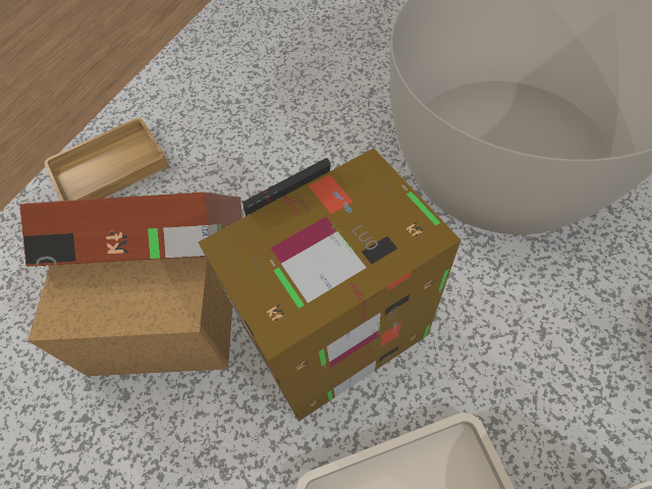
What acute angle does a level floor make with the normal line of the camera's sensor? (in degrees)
59
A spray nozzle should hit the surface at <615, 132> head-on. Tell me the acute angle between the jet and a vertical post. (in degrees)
69
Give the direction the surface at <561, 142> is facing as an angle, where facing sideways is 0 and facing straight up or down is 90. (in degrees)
90
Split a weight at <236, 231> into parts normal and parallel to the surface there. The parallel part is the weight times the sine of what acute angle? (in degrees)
0
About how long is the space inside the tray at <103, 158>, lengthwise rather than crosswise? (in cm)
7.9
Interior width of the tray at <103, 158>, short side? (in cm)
5.0
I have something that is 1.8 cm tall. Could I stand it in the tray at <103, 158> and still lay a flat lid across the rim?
No.
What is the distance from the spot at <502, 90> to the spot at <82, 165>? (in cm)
35.3
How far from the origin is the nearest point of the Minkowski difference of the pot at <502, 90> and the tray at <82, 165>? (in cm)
18.2
